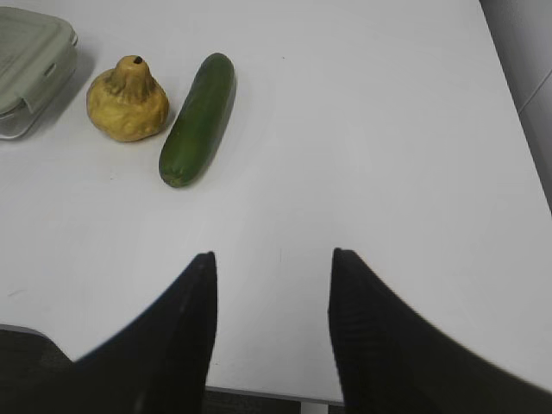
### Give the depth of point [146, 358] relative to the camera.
about 2.8 inches

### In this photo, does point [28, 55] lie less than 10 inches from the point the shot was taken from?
no

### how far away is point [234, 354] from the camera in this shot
about 12.5 inches

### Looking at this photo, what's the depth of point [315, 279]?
about 14.1 inches

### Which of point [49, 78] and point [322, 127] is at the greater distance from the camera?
point [322, 127]

